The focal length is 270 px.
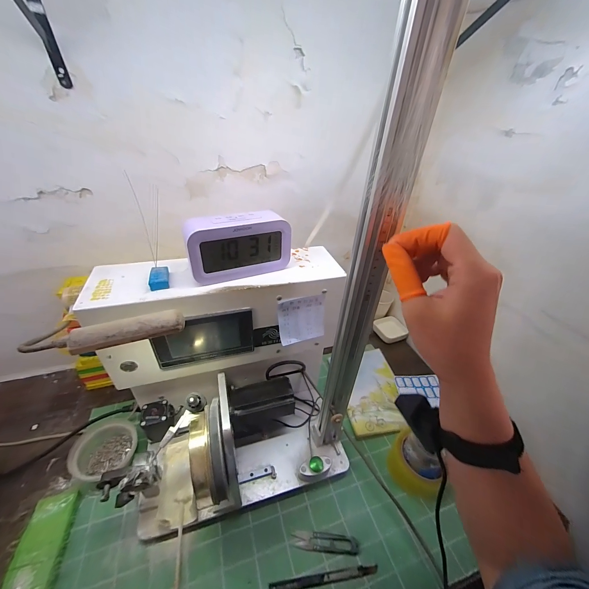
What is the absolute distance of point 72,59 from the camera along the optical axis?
37.4cm

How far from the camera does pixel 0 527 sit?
0.407m

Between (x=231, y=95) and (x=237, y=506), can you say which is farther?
(x=231, y=95)

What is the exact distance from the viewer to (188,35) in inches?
15.66

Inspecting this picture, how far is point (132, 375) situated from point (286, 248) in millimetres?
285

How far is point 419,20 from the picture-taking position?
0.173 m

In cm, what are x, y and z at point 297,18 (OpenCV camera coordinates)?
(0.5, -43.4, 42.2)

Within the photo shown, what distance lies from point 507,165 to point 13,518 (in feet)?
3.305

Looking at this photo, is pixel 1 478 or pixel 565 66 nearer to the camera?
pixel 565 66

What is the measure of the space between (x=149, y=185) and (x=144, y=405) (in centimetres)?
39.4

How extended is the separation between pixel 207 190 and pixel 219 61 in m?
0.202

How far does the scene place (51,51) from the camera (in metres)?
0.366

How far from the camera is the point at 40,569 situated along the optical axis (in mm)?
365

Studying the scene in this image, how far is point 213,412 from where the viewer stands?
1.194ft

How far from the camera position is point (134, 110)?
1.375 feet

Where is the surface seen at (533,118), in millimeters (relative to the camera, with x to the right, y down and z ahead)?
(386, -285, 432)

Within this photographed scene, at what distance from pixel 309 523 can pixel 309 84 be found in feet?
2.440

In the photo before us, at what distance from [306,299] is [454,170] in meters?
0.451

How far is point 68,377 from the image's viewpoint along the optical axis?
64.9cm

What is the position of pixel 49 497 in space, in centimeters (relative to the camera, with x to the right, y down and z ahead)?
(-39.9, 33.0, 43.6)
